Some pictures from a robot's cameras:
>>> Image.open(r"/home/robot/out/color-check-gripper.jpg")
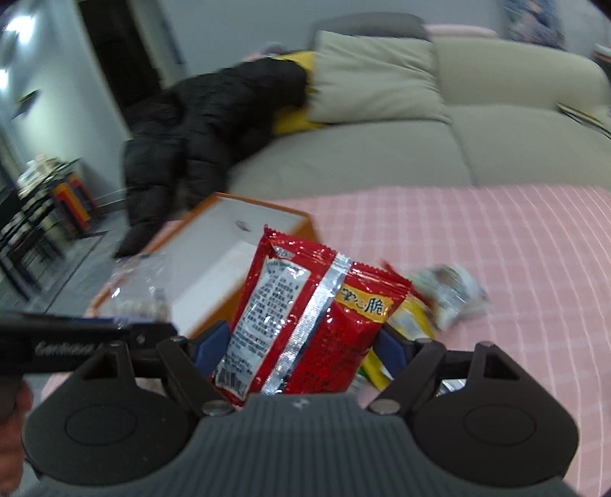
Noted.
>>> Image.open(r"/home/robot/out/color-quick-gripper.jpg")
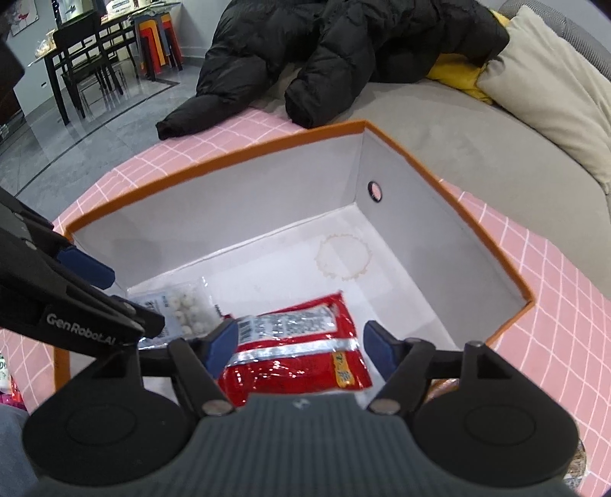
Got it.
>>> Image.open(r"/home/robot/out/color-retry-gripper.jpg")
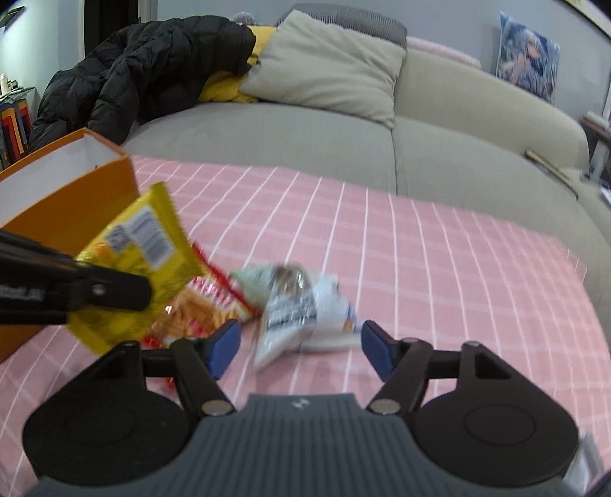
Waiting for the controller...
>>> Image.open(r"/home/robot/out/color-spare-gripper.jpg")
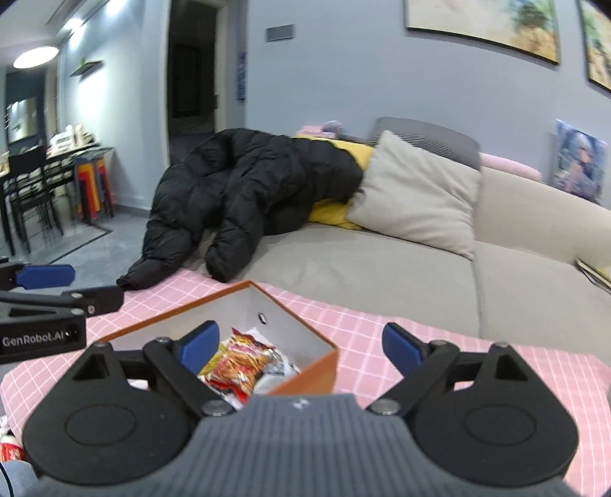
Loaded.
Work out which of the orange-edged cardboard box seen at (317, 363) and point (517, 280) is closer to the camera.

orange-edged cardboard box seen at (317, 363)

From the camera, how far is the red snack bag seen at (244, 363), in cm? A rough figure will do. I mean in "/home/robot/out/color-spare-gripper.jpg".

36

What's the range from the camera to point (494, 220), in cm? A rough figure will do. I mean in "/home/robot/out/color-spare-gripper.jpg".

95

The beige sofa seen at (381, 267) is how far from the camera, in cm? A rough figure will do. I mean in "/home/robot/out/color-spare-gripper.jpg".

75

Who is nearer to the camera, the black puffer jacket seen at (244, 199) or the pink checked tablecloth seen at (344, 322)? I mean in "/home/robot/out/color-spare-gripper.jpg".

pink checked tablecloth

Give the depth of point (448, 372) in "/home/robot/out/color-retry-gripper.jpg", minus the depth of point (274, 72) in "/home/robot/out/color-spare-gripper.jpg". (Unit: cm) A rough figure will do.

-125

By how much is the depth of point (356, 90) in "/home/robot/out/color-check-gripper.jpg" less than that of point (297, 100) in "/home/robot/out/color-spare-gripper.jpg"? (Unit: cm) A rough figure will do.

56

